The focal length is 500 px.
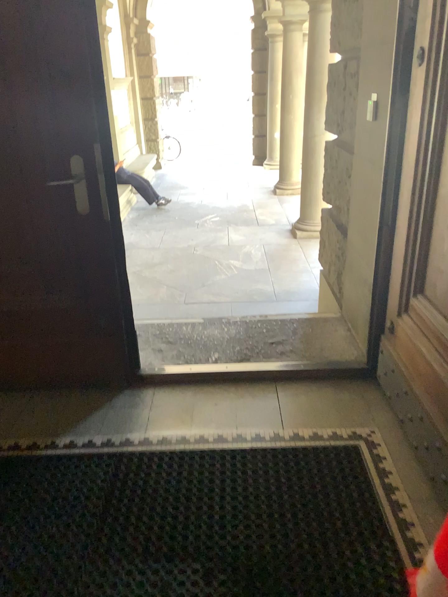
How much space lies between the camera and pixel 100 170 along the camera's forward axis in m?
2.04

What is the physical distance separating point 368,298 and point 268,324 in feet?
2.50

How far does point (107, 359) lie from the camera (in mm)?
2377

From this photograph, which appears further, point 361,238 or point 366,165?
point 361,238

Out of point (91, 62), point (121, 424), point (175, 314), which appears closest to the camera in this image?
point (91, 62)

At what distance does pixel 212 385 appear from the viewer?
2.49m

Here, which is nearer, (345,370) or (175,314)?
(345,370)

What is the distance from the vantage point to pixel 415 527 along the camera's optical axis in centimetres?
165

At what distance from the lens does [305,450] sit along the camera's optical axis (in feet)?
6.66

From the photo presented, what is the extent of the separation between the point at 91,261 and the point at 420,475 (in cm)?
158

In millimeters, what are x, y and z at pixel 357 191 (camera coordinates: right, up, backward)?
(782, 588, -2896)

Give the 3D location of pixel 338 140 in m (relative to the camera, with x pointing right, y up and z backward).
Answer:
(0.75, 0.99, -3.24)

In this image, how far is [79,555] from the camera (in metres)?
1.63

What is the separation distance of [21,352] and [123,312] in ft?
1.72

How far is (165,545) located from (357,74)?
2.55m

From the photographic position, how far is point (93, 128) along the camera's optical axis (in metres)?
1.98

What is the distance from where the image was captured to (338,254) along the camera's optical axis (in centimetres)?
337

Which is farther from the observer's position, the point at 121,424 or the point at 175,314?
the point at 175,314

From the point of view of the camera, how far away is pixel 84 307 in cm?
226

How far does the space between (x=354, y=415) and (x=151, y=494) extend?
96 centimetres

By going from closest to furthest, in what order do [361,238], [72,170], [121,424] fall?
[72,170] → [121,424] → [361,238]

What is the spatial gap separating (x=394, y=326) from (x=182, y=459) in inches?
41.3

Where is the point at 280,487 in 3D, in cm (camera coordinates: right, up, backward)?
(21, -73, -185)
